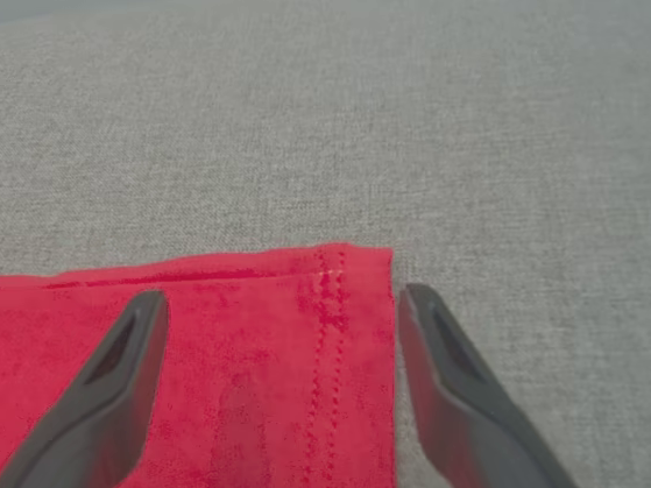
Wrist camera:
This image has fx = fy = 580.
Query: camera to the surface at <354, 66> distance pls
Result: 0.211 m
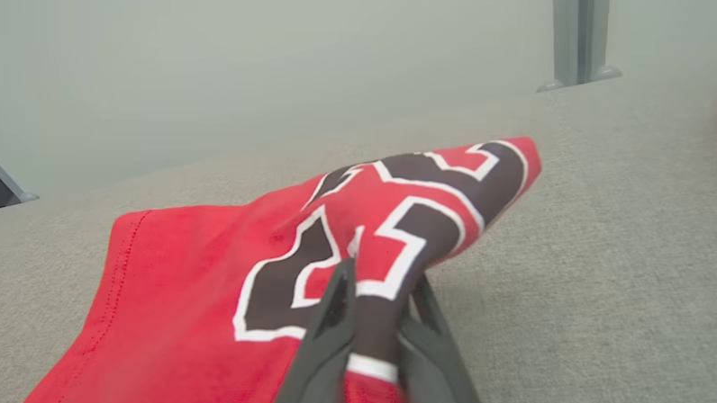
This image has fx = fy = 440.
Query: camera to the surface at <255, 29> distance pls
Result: 0.624 m
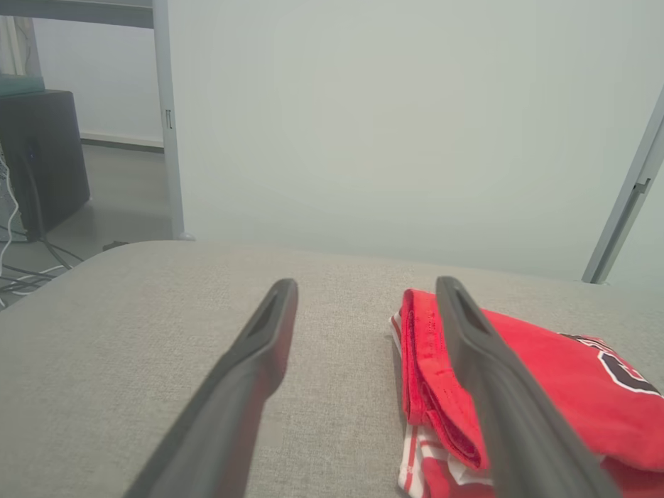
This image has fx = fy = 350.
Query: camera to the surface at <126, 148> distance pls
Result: 2.747 m
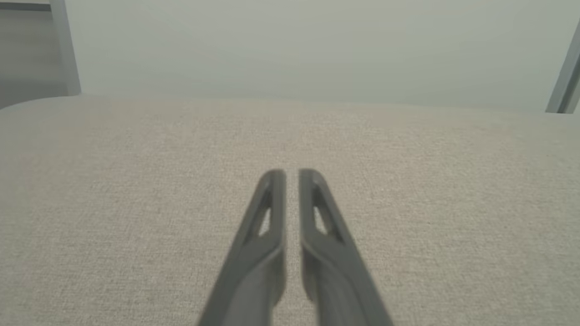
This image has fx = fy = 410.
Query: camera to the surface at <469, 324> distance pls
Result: 0.232 m
